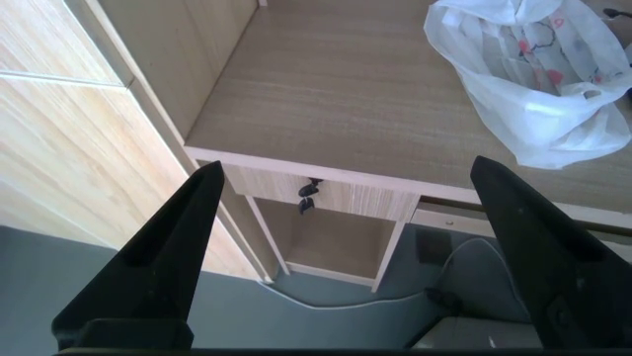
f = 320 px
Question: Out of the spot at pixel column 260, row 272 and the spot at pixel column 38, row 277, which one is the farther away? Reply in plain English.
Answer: The spot at pixel column 38, row 277.

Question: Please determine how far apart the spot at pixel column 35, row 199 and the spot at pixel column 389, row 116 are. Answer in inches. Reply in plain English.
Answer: Roughly 27.2 inches.

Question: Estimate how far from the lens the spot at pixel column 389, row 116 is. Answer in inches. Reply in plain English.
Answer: The camera is 16.1 inches from the spot at pixel column 389, row 116.

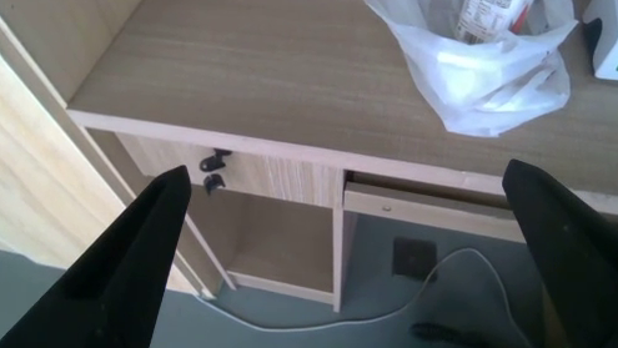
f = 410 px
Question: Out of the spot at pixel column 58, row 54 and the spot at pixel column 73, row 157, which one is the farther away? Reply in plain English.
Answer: The spot at pixel column 73, row 157.

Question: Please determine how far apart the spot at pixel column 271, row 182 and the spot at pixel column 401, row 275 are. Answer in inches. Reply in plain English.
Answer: Roughly 23.8 inches.

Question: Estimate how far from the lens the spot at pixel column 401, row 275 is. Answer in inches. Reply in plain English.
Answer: The camera is 38.6 inches from the spot at pixel column 401, row 275.

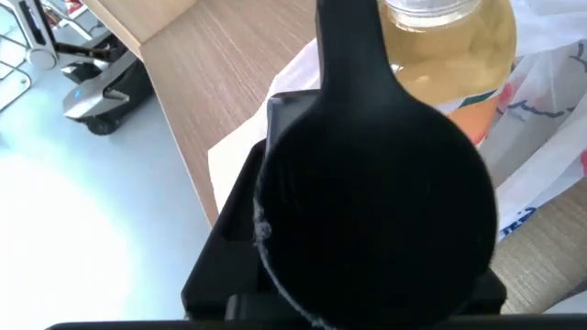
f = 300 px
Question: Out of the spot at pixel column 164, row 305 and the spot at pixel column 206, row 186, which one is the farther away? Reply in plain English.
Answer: The spot at pixel column 164, row 305.

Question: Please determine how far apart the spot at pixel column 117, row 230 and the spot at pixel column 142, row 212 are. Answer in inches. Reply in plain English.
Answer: Roughly 4.9 inches.

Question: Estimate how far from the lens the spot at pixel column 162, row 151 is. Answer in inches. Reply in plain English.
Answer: The camera is 54.6 inches from the spot at pixel column 162, row 151.

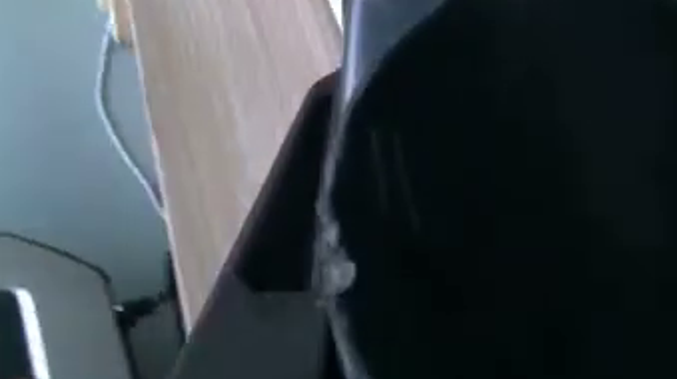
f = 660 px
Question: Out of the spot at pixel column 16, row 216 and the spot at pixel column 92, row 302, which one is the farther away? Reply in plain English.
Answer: The spot at pixel column 16, row 216.

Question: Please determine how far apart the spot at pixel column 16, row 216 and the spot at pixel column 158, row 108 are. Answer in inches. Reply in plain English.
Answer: Roughly 30.1 inches.

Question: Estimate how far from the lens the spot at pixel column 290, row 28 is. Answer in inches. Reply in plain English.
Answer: The camera is 20.2 inches from the spot at pixel column 290, row 28.

